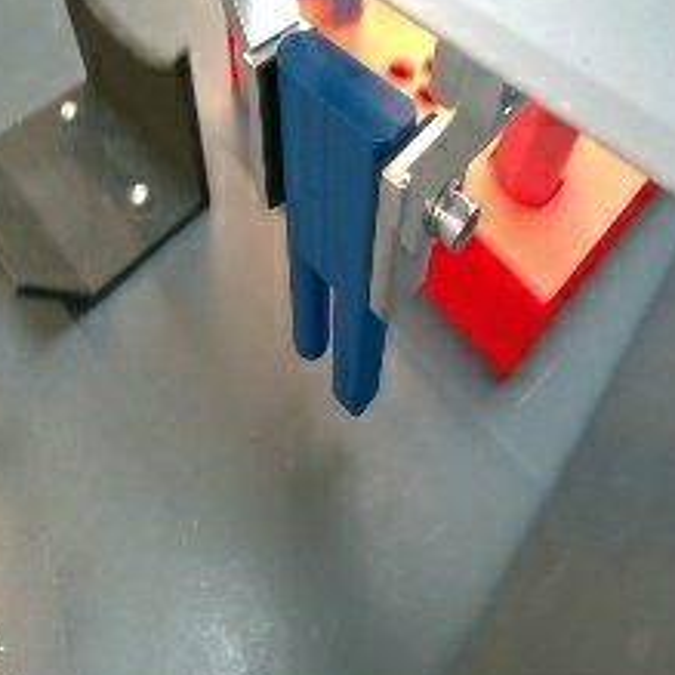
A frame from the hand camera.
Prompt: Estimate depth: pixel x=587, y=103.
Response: That's 66 mm.

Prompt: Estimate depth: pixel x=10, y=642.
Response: That's 177 mm.

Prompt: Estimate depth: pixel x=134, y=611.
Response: That's 185 mm.

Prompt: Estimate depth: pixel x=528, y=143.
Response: That's 207 mm.

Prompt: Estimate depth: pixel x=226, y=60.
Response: That's 332 mm.

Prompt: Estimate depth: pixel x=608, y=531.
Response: That's 184 mm.

